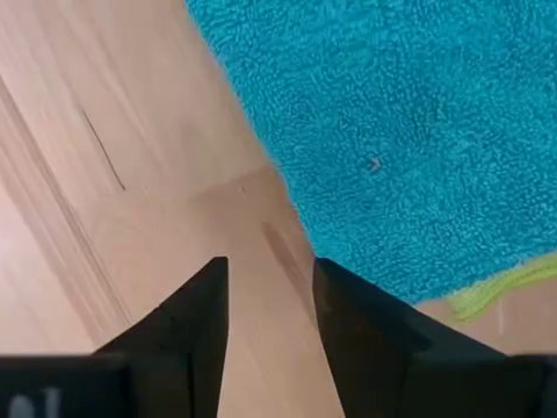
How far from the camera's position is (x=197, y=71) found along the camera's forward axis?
0.479 feet

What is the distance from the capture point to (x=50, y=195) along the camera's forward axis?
15.9cm

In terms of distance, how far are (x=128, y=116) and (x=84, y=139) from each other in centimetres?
2.2

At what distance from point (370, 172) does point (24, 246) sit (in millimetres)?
157

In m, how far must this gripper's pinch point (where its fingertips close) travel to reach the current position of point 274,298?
0.067

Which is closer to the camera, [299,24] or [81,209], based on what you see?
[299,24]

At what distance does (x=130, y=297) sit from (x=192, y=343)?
0.418ft

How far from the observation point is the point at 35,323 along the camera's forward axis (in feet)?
0.578

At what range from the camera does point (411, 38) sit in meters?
0.137

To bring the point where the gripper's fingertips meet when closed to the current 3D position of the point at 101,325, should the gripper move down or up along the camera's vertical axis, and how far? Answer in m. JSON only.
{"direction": "down", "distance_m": 0.038}

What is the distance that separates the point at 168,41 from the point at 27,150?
3.06 inches

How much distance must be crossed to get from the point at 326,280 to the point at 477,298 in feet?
0.367

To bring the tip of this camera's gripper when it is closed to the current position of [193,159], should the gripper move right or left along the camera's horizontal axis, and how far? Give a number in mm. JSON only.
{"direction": "left", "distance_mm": 36}

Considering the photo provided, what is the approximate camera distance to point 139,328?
0.064m

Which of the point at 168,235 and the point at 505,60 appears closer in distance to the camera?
the point at 505,60

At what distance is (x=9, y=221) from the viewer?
0.530 feet

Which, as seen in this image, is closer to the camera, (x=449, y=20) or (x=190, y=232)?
(x=449, y=20)

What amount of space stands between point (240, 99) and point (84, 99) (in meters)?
0.065

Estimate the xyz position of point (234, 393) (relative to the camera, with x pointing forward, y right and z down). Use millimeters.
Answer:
(186, -22, 92)

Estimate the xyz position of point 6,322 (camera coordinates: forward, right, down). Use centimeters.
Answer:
(17.6, -13.7, 5.7)

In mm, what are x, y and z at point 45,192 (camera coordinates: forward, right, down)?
(158, -103, -8)

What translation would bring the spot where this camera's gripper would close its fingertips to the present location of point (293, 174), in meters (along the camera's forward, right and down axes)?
(0.040, 0.005, -0.032)

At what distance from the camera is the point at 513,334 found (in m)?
0.178

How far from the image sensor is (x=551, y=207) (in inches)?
5.94

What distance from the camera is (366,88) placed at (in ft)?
0.462
